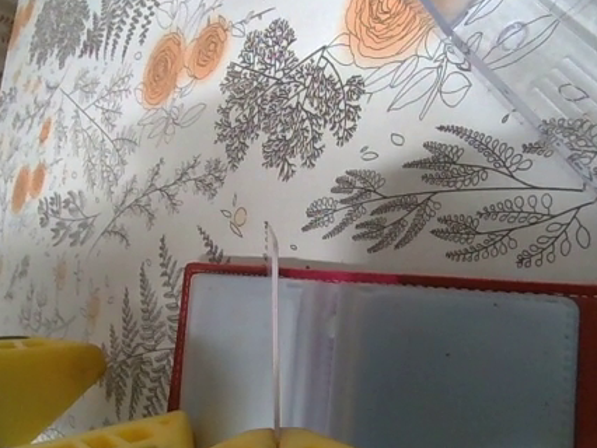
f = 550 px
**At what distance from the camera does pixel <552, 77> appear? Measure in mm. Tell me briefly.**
131 millimeters, roughly.

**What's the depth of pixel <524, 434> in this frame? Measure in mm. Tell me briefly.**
Estimated at 111 millimeters.

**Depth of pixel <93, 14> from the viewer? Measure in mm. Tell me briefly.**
378 millimeters.

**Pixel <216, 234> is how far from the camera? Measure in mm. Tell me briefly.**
216 millimeters from the camera.

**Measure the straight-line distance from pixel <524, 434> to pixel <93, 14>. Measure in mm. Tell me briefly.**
Estimated: 378 millimeters.

